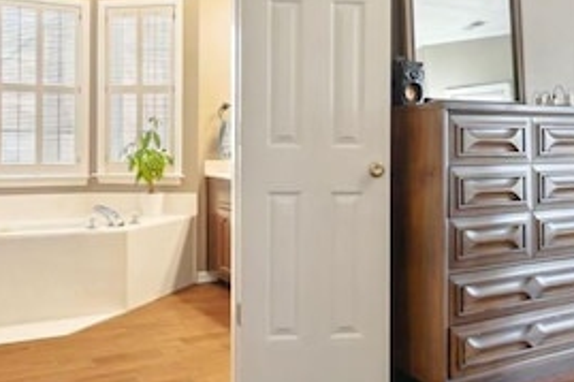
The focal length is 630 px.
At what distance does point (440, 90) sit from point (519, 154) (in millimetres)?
574

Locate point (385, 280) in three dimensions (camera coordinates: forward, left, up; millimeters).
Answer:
(2651, -424, -374)

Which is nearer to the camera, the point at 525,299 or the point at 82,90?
the point at 525,299

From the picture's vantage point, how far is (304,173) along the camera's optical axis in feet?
8.58

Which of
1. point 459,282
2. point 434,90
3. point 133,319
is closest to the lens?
point 459,282

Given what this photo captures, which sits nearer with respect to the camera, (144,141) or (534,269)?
(534,269)

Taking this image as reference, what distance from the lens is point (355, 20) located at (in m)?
2.60

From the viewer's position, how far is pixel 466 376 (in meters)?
2.55

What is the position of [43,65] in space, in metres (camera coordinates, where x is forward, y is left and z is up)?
(5.18, 1.87, 1.00)

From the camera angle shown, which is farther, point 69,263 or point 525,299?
point 69,263

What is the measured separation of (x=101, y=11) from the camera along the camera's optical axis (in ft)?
17.2

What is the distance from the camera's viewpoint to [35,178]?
5.11 meters

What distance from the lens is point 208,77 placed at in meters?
5.18

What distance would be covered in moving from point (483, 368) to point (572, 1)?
7.34 feet

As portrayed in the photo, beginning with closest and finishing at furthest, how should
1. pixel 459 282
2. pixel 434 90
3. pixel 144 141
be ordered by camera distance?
pixel 459 282 < pixel 434 90 < pixel 144 141

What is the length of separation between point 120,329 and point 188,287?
114 centimetres

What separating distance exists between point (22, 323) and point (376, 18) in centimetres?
280

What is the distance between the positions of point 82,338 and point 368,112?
2.09 m

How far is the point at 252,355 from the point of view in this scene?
2650 millimetres

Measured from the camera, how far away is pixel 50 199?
5138 millimetres

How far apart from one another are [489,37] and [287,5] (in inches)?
48.2

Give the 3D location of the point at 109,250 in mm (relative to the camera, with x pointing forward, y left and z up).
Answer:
(4232, 1102, -371)

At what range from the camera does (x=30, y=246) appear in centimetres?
401
